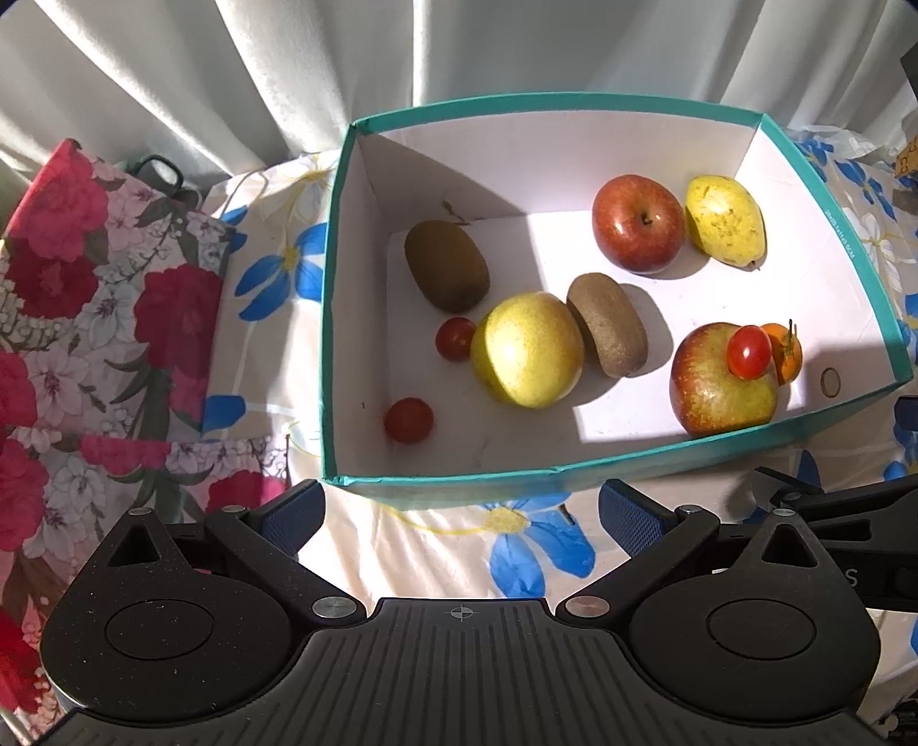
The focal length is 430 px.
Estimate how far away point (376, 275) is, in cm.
26.5
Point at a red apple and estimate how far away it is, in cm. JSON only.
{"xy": [637, 222], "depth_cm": 24.0}
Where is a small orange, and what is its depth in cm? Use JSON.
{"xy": [786, 353], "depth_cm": 21.0}
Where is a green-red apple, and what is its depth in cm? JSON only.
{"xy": [720, 396], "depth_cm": 18.8}
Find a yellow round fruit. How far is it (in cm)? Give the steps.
Pixel: (526, 349)
Edge pixels: (497, 306), (561, 398)
Size in pixels = √((561 − 497)² + (398 − 306)²) = 112 px
True size ≈ 5.9 cm
Depth = focal length × true size / size in pixels = 430 × 5.9 / 112 = 22.7 cm
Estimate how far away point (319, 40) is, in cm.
23.9
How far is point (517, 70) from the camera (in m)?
0.310
